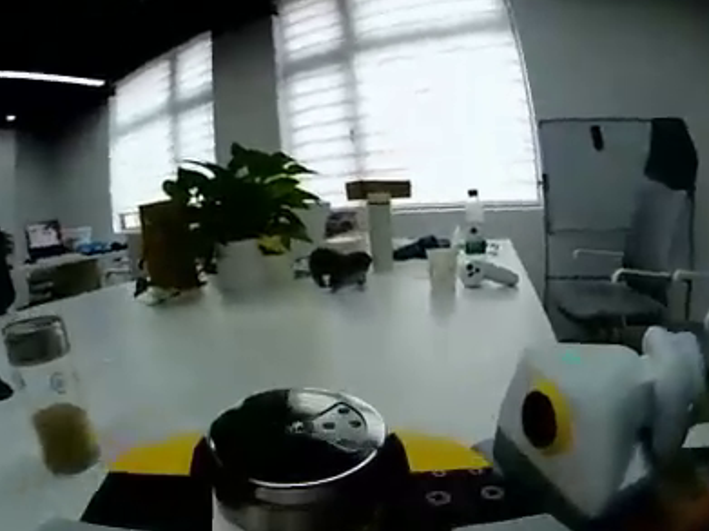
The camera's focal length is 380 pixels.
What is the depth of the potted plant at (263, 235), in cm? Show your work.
Real span ≈ 31.4 cm
Opposite edges: (228, 164), (284, 278)
Apparent span = sqrt((284 - 228)^2 + (278 - 164)^2) = 127 px
Distance = focal length * real span / apparent span = 380 * 31.4 / 127 = 94.0 cm
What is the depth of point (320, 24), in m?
2.390
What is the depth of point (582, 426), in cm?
8.9
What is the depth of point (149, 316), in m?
0.745
